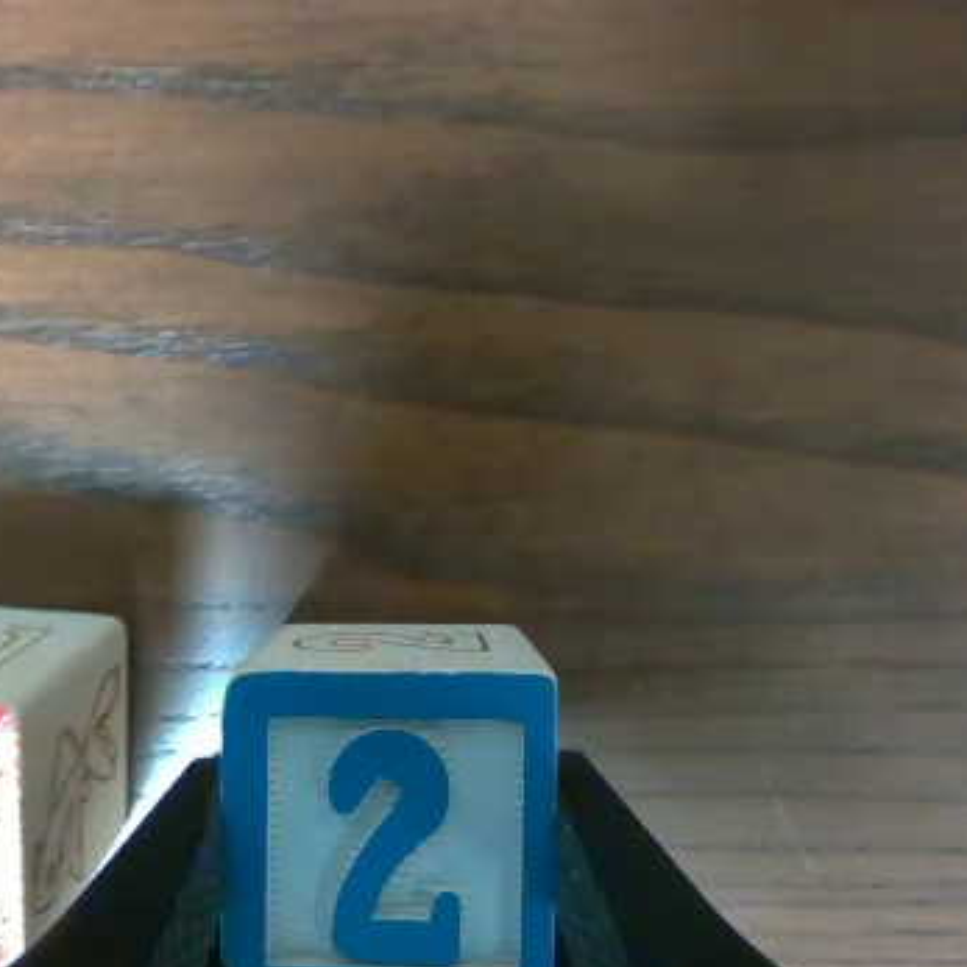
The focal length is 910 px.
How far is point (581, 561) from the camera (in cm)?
10.7
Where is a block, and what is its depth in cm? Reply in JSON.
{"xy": [391, 742], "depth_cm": 8.0}
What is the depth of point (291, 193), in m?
0.104
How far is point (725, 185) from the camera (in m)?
0.100
